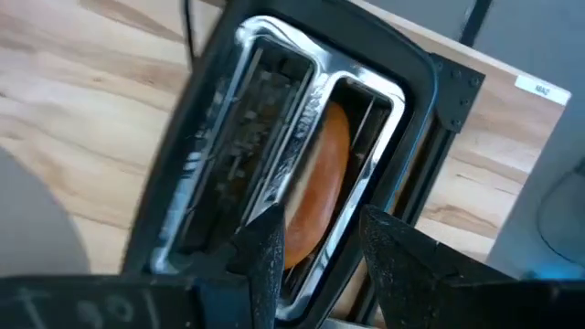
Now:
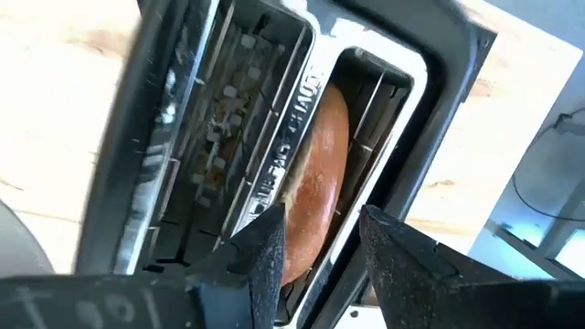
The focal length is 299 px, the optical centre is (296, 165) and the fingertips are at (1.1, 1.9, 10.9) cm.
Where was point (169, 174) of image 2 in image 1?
[201, 179]
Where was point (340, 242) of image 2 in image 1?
[336, 236]
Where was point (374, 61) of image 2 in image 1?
[363, 88]
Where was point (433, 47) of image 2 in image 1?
[406, 80]
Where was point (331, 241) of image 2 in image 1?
[328, 234]
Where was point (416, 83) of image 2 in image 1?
[395, 105]
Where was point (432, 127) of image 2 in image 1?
[410, 136]
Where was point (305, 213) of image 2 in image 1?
[307, 207]
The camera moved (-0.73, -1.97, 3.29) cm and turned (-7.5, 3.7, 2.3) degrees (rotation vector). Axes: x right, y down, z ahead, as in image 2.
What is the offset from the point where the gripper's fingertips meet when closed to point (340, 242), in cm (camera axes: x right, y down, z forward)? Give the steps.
Match in image 1: (336, 236)
Lens distortion: small
Without the rotation = (336, 236) rotated by (7.5, -3.7, -2.3) degrees = (318, 194)
Shift in y = 194 − 242 = -48 px
Pixels from centre = 194 − 165 = 29 px
Depth = (focal length × move down − pixels from centre × move ahead) / shift = (299 × (-1.97) − 29 × 3.29) / (-48) = (-589.03 − 95.41) / (-48) = -684.44 / (-48) = 14.3 cm
Right of the camera = (x − centre x) × depth / focal length = (340 − 296) × 14.3 / 299 = 2.1 cm
Down from the camera = (y − centre y) × depth / focal length = (242 − 165) × 14.3 / 299 = 3.7 cm
From the fingertips = (right, down, depth) − fingertips = (2.1, 3.7, 14.3) − (1.1, 1.9, 10.9) = (1.0, 1.8, 3.4) cm
Between the fingers? no
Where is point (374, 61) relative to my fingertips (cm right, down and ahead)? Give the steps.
Match in image 1: (363, 88)
Lens distortion: small
Without the rotation = (363, 88) rotated by (7.5, -3.7, -2.3) degrees = (341, 43)
Shift in x = 341 − 374 = -33 px
Pixels from centre = 341 − 296 = 45 px
Depth = (focal length × move right − pixels from centre × move ahead) / shift = (299 × (-0.73) − 45 × 3.29) / (-33) = (-218.27 − 148.05) / (-33) = -366.32 / (-33) = 11.1 cm
Right of the camera = (x − centre x) × depth / focal length = (374 − 296) × 11.1 / 299 = 2.9 cm
Down from the camera = (y − centre y) × depth / focal length = (61 − 165) × 11.1 / 299 = -3.9 cm
From the fingertips = (right, down, depth) − fingertips = (2.9, -3.9, 11.1) − (1.1, 1.9, 10.9) = (1.8, -5.8, 0.2) cm
Between the fingers? no
